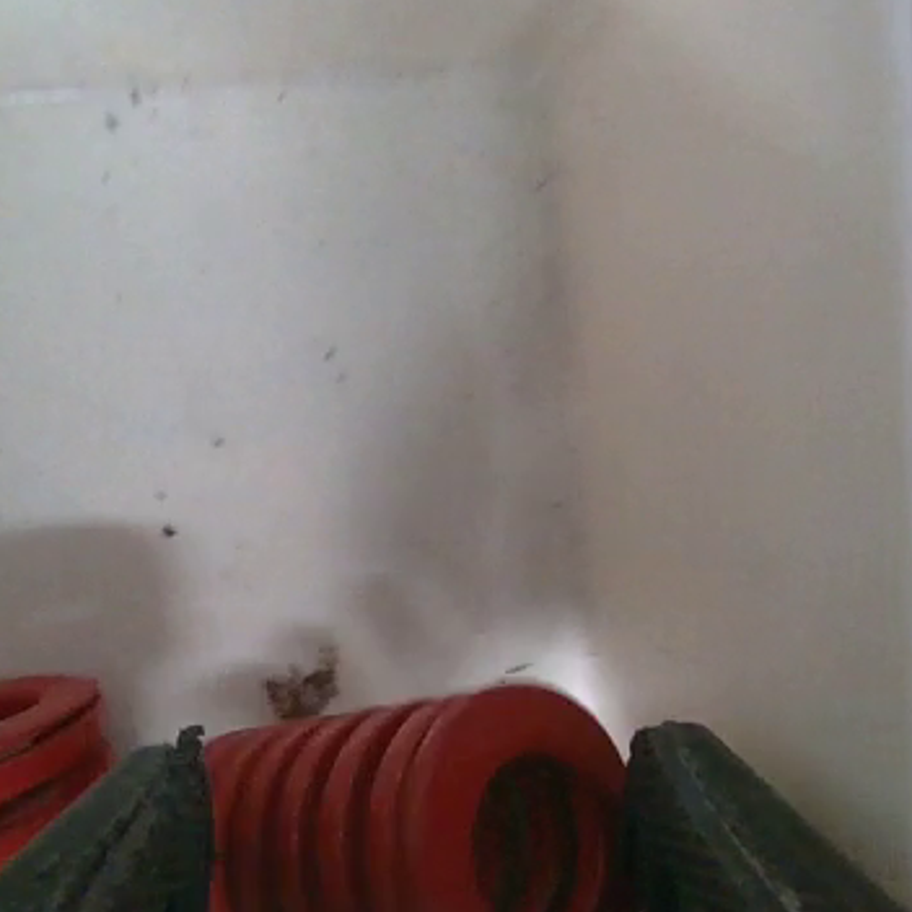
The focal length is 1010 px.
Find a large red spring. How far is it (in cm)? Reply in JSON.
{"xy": [423, 858], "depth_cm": 8.1}
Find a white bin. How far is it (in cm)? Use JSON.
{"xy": [410, 218], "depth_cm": 13.3}
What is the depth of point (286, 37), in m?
0.121
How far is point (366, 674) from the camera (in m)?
0.136
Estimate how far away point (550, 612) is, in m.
0.137
